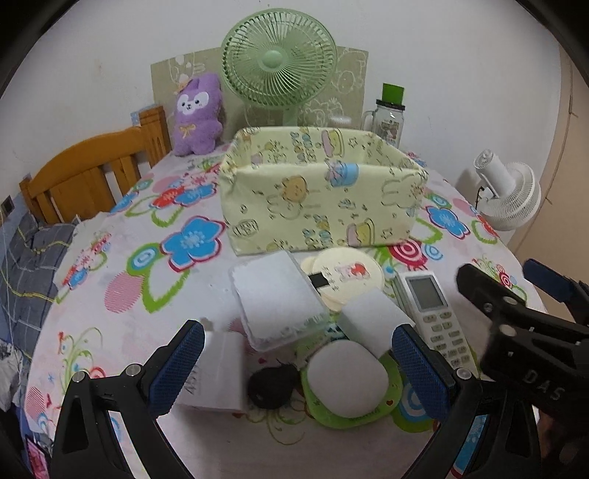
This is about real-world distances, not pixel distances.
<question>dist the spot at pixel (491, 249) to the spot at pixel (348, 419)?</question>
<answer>Around 32.8 cm</answer>
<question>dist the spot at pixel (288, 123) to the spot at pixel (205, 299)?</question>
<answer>Around 42.7 cm</answer>
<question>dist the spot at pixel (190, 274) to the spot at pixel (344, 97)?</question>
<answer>Around 58.6 cm</answer>
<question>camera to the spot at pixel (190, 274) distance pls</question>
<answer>Around 21.6 cm</answer>
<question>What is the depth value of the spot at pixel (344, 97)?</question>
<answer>Around 49.7 cm</answer>
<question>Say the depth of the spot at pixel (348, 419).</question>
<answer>Around 12.1 cm</answer>
